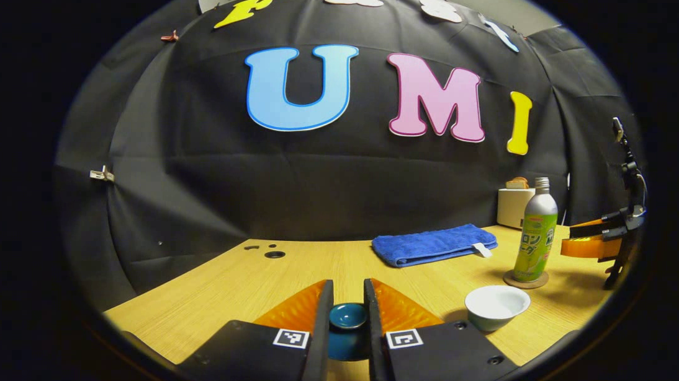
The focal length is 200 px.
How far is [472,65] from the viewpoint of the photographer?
1.498ft

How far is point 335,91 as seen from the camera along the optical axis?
47.5 cm

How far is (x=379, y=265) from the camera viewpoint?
0.42 metres

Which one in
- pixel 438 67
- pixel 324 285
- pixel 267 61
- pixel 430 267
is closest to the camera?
pixel 324 285

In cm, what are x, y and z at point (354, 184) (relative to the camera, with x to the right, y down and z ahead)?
(4.1, -2.0, 56.4)

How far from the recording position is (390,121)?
20.20 inches

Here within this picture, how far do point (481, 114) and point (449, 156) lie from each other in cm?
23.2

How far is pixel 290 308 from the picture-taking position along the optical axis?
9.6cm

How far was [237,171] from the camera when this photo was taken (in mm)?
522

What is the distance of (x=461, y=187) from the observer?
0.59 metres

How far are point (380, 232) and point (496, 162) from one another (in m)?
0.53

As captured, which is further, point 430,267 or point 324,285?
point 430,267

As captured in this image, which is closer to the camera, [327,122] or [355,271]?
[355,271]

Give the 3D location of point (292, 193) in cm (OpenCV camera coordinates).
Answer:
(-13.5, 1.0, 56.1)

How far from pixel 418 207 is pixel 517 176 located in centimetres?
51.8

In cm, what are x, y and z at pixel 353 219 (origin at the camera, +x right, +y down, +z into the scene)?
(4.2, 10.1, 59.8)

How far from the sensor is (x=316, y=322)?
0.268 feet

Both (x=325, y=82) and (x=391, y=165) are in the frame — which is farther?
(x=391, y=165)

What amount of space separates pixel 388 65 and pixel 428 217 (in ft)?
1.85

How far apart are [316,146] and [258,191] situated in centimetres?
22.5

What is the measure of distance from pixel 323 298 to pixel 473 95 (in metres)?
0.75

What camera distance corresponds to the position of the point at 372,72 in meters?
0.47

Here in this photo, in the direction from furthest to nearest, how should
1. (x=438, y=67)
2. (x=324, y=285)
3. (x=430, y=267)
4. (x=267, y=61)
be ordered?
1. (x=438, y=67)
2. (x=267, y=61)
3. (x=430, y=267)
4. (x=324, y=285)
